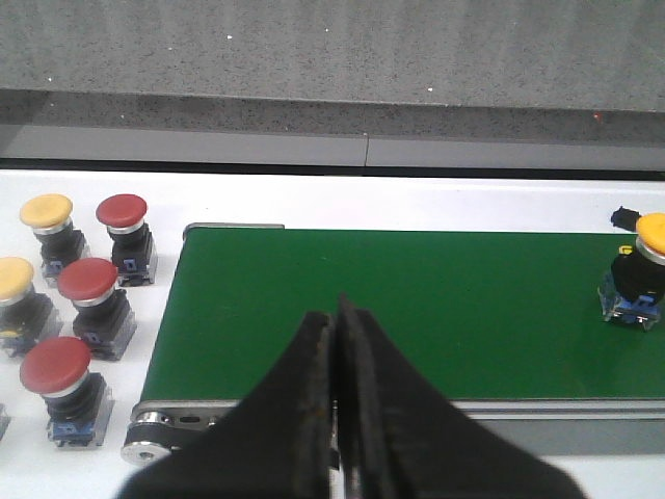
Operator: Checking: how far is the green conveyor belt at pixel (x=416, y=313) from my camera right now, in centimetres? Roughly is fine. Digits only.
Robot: 35
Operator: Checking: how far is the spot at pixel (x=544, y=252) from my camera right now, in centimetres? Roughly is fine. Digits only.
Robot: 40
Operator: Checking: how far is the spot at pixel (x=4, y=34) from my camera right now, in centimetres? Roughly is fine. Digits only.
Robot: 59
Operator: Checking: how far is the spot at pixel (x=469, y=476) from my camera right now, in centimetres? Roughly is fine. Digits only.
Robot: 6
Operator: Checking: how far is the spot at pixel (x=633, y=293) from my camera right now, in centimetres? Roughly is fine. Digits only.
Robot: 34
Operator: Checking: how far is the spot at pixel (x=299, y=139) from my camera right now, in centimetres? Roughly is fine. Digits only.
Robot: 56
